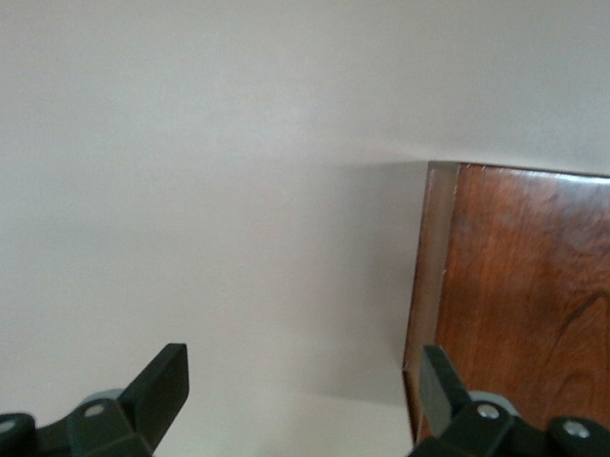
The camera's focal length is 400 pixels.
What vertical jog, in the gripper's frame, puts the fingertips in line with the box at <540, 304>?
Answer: down 4.9 centimeters
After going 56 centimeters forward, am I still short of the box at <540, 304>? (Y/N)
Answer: N
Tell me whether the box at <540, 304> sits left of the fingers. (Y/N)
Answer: N
